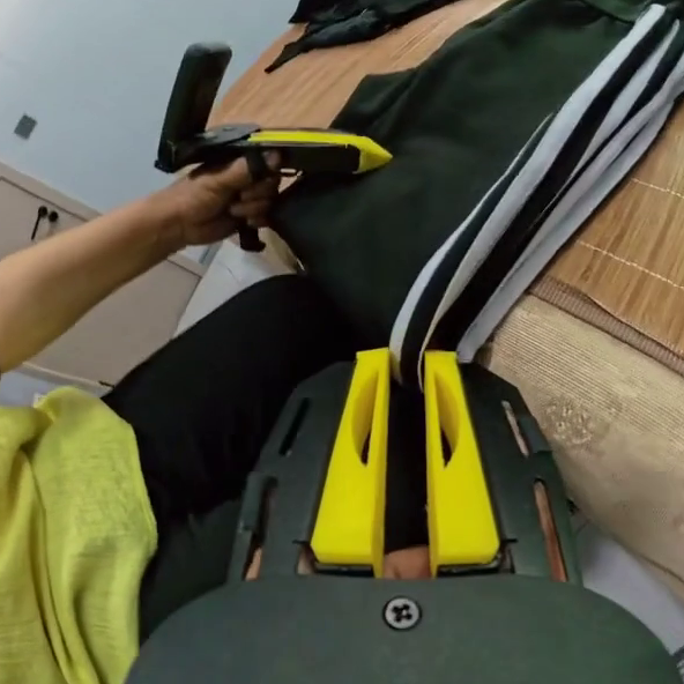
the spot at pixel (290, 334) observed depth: 35 cm
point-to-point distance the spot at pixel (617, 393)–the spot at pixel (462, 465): 11 cm
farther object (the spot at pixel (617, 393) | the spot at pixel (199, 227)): the spot at pixel (199, 227)
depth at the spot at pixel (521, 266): 16 cm
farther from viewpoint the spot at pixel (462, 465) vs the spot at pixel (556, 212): the spot at pixel (556, 212)
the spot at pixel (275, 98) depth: 63 cm
